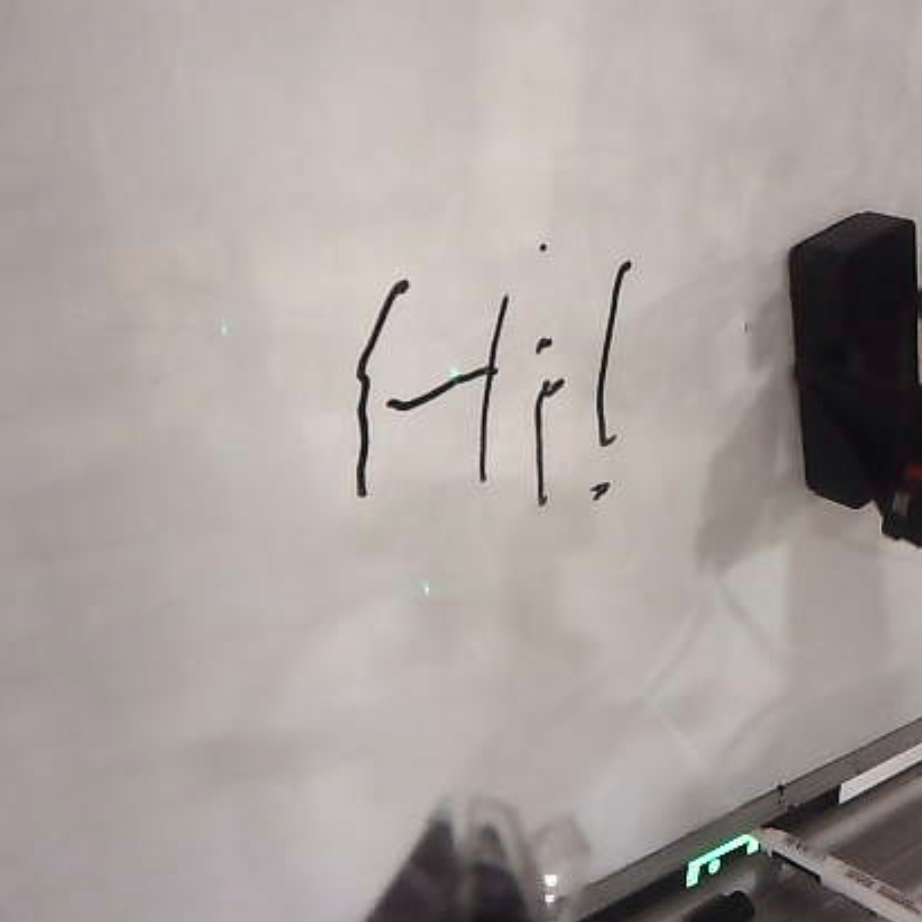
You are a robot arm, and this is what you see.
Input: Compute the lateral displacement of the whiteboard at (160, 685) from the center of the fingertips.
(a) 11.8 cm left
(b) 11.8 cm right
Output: (a) 11.8 cm left
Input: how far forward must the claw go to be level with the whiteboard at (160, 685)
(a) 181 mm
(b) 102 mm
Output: (a) 181 mm
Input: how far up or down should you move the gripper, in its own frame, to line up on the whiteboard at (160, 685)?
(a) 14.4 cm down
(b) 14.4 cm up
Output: (a) 14.4 cm down
